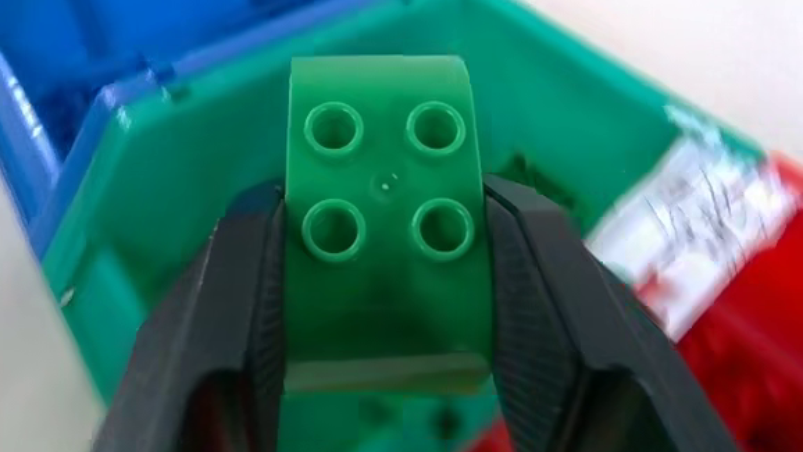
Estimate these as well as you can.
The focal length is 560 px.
Q1. Roughly how far is the small green studded plastic brick at (388,269) from the blue bin at (100,10) in the actual scene (cm)?
A1. 22 cm

Q2. The small green studded plastic brick at (388,269): how long (cm)?
A2. 5 cm

Q3. Does the width of the small green studded plastic brick at (388,269) exceed 1.7 cm? Reply YES or NO.
A3. YES

Q4. closer one? the blue bin at (100,10) / the small green studded plastic brick at (388,269)
A4. the small green studded plastic brick

